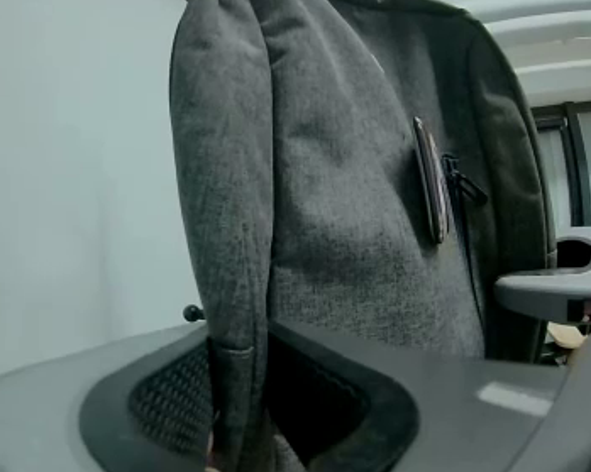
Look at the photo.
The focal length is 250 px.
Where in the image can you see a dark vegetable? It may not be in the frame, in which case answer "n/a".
n/a
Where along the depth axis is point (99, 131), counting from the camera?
69.1 centimeters.
